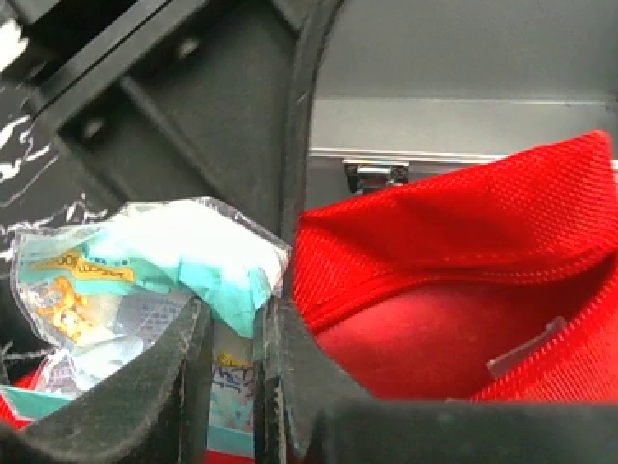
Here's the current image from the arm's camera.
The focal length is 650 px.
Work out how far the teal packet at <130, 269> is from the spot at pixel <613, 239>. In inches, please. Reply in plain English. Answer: The segment joining the teal packet at <130, 269> and the spot at pixel <613, 239> has a length of 4.2 in.
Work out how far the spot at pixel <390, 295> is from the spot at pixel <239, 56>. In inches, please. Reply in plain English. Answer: The segment joining the spot at pixel <390, 295> and the spot at pixel <239, 56> has a length of 2.8 in.
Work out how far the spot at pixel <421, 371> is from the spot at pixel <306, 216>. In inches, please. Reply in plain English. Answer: The segment joining the spot at pixel <421, 371> and the spot at pixel <306, 216> has a length of 2.1 in.
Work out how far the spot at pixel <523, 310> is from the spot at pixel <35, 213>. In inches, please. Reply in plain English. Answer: The segment joining the spot at pixel <523, 310> and the spot at pixel <35, 213> has a length of 16.3 in.
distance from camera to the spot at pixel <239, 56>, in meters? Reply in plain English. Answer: The depth of the spot at pixel <239, 56> is 0.155 m.
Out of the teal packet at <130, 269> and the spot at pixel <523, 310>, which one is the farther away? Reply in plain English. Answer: When the teal packet at <130, 269> and the spot at pixel <523, 310> are compared by camera distance, the farther is the spot at pixel <523, 310>.
